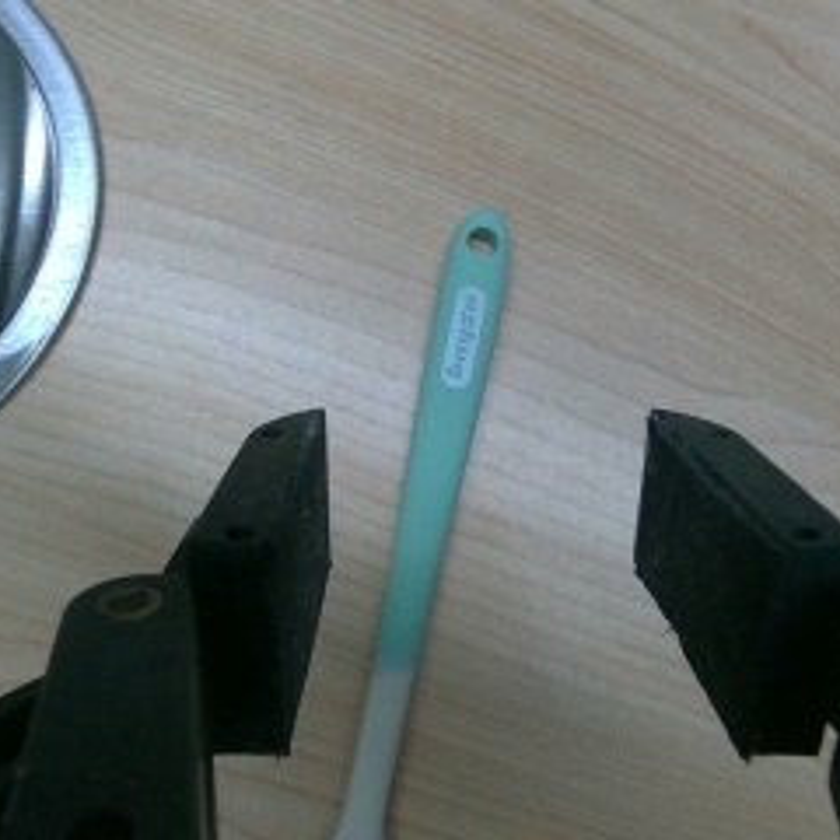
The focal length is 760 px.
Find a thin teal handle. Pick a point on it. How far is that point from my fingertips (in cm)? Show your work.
Where the fingertips would meet: at (482, 463), depth: about 11.2 cm
Thin teal handle: at (470, 288), depth: about 17.8 cm
Ahead = object depth - fingertip depth = 17.8 - 11.2 = 6.6 cm
Right of the fingertips: about 0.3 cm
Down from the fingertips: about -3.7 cm
Straight-line distance = sqrt(ahead^2 + right^2 + down^2) = sqrt(6.6^2 + 0.3^2 + (-3.7)^2) = 7.6 cm
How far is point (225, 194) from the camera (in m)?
0.186
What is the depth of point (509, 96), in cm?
19.3
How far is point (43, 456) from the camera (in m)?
0.174
